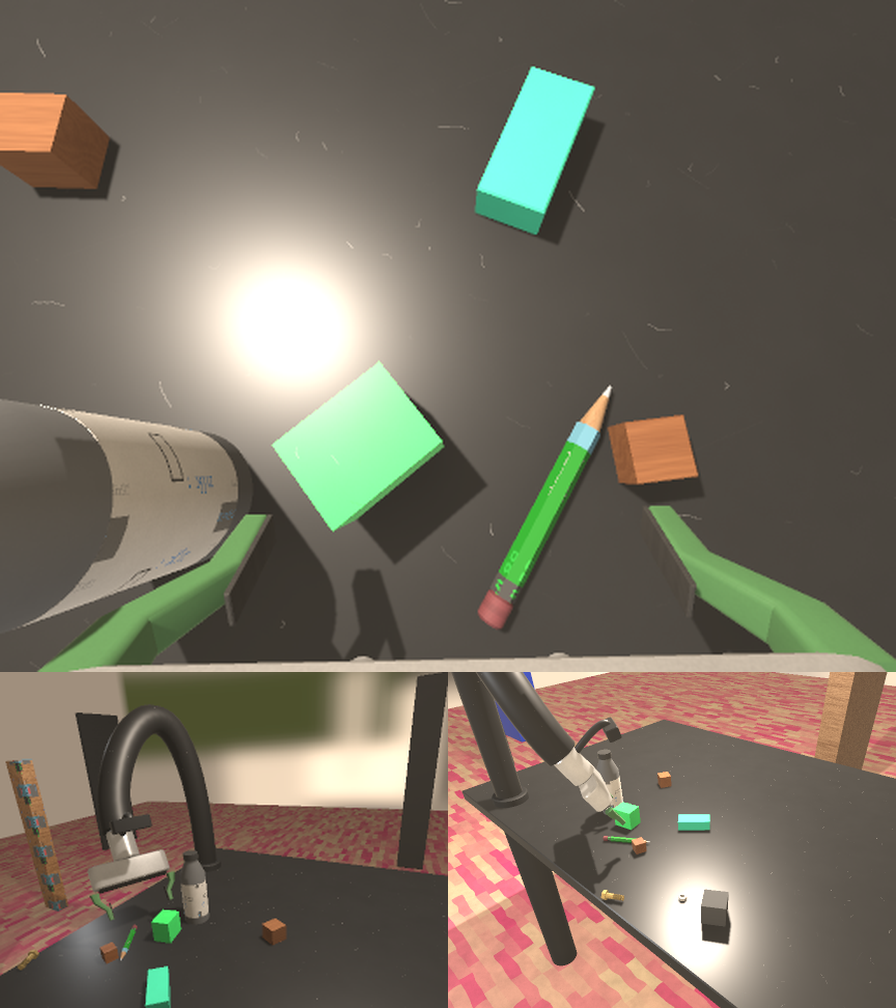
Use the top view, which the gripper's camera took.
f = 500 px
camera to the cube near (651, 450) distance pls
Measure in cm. It's roughly 19 cm from the lens.
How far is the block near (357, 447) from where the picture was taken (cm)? Maybe 17 cm.
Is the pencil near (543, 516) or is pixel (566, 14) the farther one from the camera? Farther: pixel (566, 14)
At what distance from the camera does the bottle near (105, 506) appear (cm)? Somewhere near 12 cm.
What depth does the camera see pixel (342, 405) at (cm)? Roughly 18 cm from the viewpoint.
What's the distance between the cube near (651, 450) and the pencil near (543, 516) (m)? 0.05 m or so.
